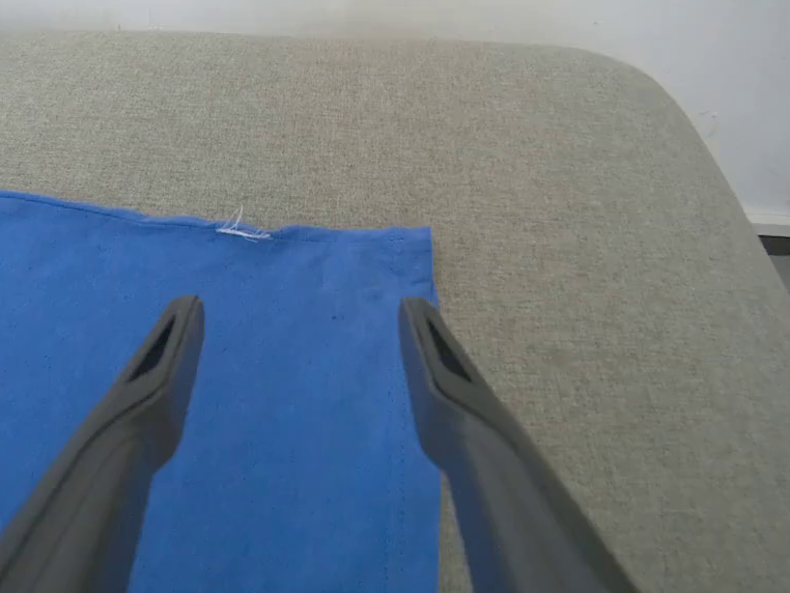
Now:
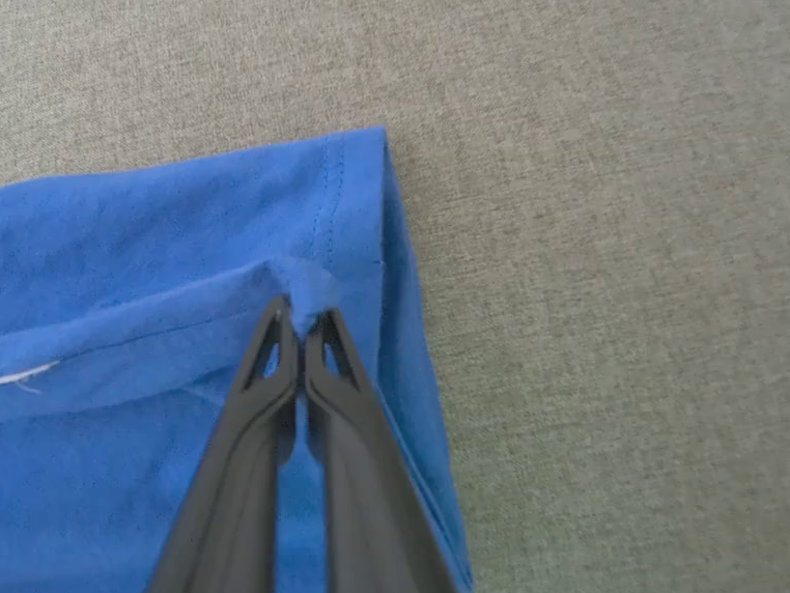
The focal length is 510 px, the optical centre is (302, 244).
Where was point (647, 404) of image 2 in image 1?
out of view
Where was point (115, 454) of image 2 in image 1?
out of view
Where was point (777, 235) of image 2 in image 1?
out of view
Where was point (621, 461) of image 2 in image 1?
out of view
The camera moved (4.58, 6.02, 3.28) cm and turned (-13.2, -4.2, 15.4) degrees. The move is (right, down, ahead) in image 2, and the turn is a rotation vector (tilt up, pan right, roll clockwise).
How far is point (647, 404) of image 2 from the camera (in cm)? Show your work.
Same point in image 1: out of view, so can't triangulate
Depth by eye ≈ 12.9 cm
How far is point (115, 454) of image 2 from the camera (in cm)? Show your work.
Same point in image 1: out of view, so can't triangulate
Depth by eye ≈ 13.6 cm
